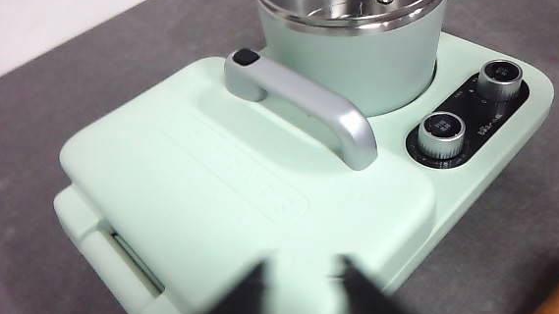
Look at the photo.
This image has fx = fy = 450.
If the gripper moves 300 mm in the direction it points, is it still short of the chrome handle at (252, 76), or not? Answer yes or no.
=> no
Find the left/right offset of the chrome handle at (252, 76) relative to the tips of the gripper. (in mm) Tell me briefly.
=> Should be 39 mm left.
Gripper vs the chrome handle at (252, 76) in the camera picture: move up or move down to point straight at it? Answer in a sentence.
=> I'd say up.
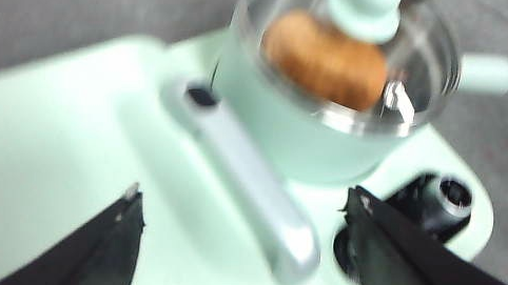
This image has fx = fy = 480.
If the gripper moves 300 mm in the direction it points, is it still short of the lid at (346, 36), or not? Answer yes or no.
=> no
Find the left/right offset of the orange-brown potato relative to the tips of the gripper. (in mm) Tell me briefly.
=> Should be 61 mm right.
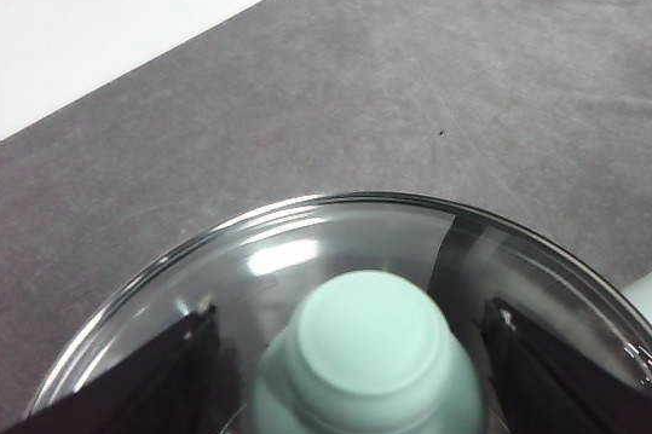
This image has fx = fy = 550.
If the gripper moves 90 mm in the direction it points, is it still short of the lid, or not? Answer yes or no.
=> no
Find the left/right offset of the lid relative to the tips of the gripper. (in mm) Tell me briefly.
=> Should be 32 mm left.
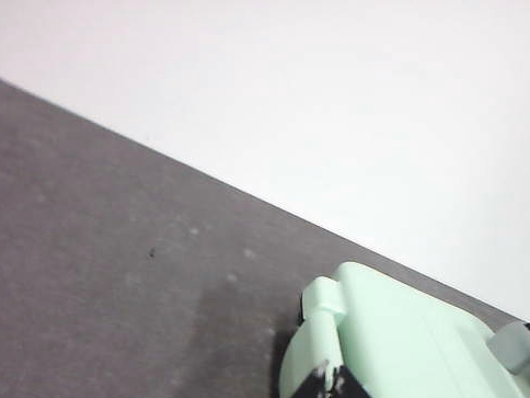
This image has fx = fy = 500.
If the gripper moves 350 mm in the direction it points, is it still short of the chrome handle, or not? Answer yes or no.
=> no
Find the left/right offset of the chrome handle relative to the tips of the gripper. (in mm) Tell me briefly.
=> Should be 144 mm right.
